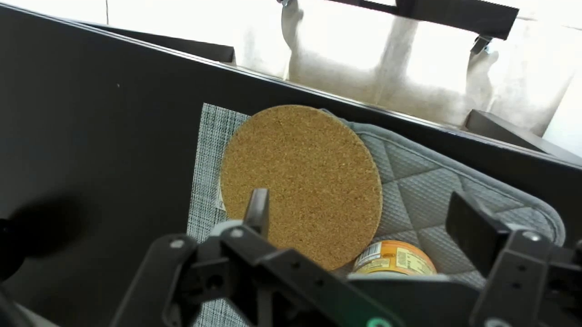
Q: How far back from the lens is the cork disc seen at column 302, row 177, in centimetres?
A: Roughly 33.2 centimetres from the viewpoint.
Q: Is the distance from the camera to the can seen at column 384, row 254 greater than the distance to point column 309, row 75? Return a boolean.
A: False
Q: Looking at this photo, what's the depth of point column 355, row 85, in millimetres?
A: 1071 millimetres.
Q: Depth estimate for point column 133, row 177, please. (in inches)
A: The depth is 17.5 inches.
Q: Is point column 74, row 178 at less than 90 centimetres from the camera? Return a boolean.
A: True
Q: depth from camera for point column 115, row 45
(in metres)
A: That's 0.399 metres.
